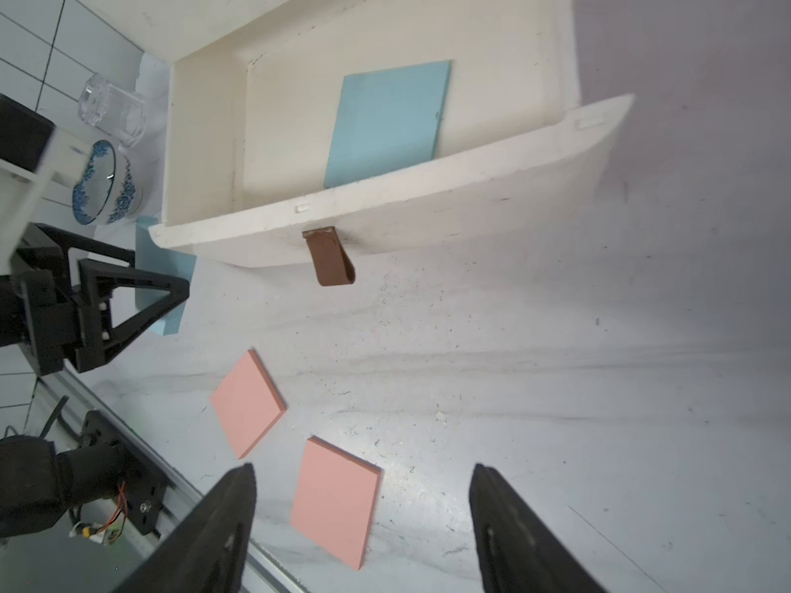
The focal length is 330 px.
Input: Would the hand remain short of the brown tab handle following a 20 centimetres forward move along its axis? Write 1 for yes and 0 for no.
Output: 0
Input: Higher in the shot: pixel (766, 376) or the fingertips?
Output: pixel (766, 376)
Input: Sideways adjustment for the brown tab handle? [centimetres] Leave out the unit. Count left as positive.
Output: 1.8
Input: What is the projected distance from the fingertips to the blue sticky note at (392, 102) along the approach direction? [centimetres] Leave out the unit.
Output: 18.5
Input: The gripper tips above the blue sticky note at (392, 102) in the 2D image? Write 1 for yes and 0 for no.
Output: 0
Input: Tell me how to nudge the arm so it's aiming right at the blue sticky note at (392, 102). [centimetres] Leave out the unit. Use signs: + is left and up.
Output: (-1.8, 9.7)
